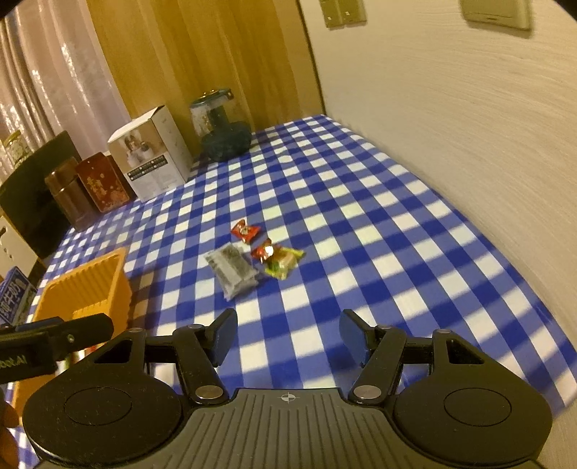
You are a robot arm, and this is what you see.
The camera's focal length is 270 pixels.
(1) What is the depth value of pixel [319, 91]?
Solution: 654 mm.
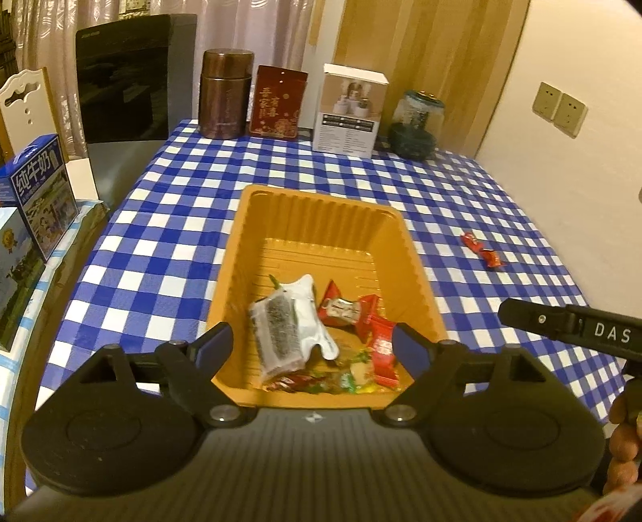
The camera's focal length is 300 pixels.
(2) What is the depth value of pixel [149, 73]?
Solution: 607 mm.
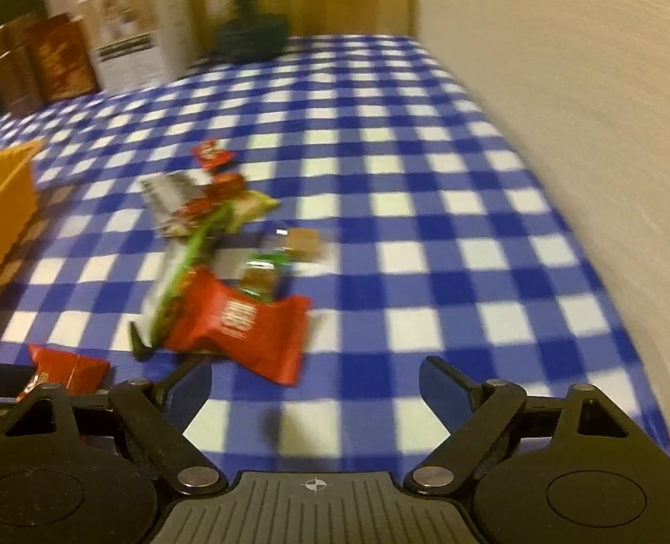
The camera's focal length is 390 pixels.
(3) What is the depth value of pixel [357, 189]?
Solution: 308 mm.
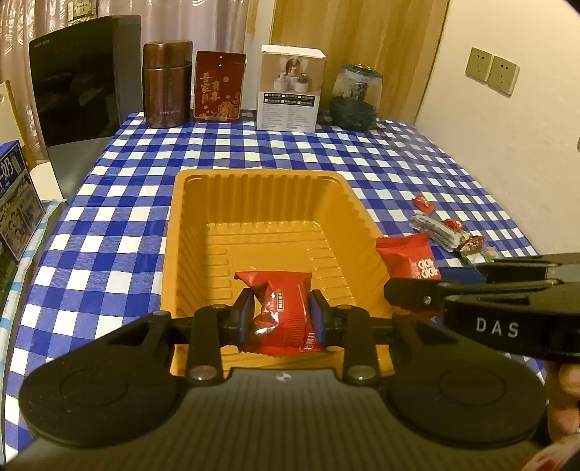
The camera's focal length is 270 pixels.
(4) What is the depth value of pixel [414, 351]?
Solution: 64 mm.
